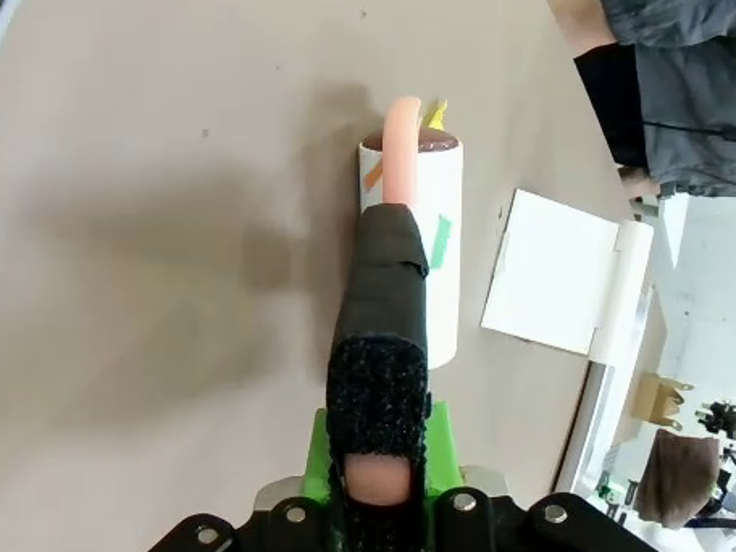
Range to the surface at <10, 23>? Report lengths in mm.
123 mm
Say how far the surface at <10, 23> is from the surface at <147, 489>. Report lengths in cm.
16 cm
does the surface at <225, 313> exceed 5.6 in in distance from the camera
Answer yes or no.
Yes
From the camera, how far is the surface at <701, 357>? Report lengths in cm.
379 cm
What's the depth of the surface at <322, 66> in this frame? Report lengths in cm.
22 cm
